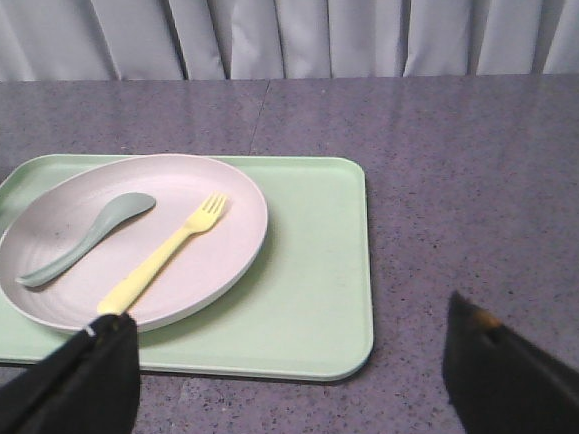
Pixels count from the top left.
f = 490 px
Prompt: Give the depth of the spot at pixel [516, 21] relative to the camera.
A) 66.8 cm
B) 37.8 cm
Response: A

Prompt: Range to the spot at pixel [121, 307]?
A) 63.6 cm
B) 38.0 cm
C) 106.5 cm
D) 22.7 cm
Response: B

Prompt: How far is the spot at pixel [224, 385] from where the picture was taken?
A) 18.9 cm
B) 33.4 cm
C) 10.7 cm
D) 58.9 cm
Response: B

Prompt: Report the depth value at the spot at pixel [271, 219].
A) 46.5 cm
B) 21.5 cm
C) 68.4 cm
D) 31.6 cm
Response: A

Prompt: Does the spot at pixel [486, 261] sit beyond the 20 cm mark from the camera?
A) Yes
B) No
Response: A

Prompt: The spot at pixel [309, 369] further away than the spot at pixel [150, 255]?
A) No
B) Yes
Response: A

